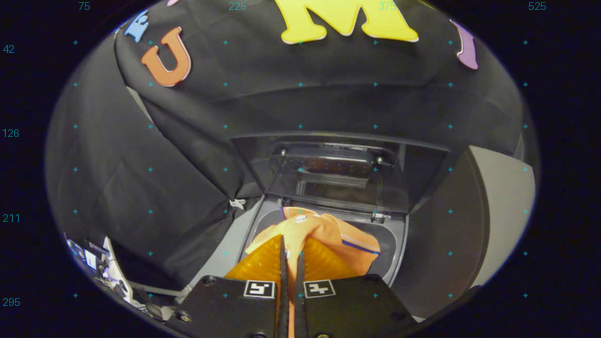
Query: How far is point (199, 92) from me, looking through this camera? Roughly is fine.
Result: 516 millimeters
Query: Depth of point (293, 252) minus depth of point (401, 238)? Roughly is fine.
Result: -188 millimeters
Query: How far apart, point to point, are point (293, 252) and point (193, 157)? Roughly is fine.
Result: 976 millimeters
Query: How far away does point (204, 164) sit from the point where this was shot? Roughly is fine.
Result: 916 millimeters
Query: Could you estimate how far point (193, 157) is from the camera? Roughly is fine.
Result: 840 millimeters
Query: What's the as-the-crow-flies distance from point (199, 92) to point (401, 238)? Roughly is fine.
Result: 868 millimeters
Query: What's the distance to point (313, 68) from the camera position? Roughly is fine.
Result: 401 millimeters
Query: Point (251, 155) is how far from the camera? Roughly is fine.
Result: 318 millimeters
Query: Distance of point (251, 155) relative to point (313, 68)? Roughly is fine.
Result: 344 millimeters
